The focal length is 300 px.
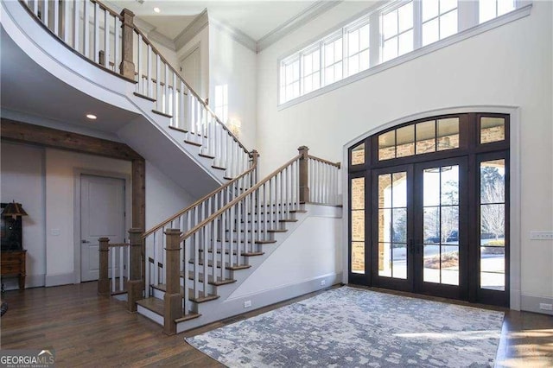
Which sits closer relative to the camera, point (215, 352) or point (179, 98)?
point (215, 352)

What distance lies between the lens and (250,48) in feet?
26.3

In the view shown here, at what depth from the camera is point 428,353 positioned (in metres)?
2.79

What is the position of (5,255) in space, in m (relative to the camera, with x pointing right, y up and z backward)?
(-4.46, -1.17, -4.96)

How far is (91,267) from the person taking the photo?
20.3ft

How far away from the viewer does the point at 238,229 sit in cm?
402

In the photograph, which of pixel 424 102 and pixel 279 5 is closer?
pixel 424 102

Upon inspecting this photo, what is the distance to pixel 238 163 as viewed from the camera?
5957mm

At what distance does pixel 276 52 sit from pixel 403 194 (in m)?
4.85

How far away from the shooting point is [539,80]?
158 inches

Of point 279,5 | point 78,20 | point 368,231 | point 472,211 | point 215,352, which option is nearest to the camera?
point 215,352

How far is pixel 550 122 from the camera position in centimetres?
393

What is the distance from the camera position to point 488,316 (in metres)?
3.77

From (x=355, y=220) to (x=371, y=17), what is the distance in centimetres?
395

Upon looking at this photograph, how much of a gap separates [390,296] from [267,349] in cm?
270

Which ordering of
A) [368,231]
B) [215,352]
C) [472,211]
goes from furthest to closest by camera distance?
[368,231] → [472,211] → [215,352]

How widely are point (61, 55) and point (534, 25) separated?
19.9ft

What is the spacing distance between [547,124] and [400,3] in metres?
3.22

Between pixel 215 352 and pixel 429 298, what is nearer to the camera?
pixel 215 352

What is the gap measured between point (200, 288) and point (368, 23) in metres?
5.71

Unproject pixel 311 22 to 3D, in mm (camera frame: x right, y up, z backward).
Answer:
(802, 3693, -6910)

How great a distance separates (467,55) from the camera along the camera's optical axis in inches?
183

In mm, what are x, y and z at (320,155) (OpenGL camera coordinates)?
(942, 607, -6512)
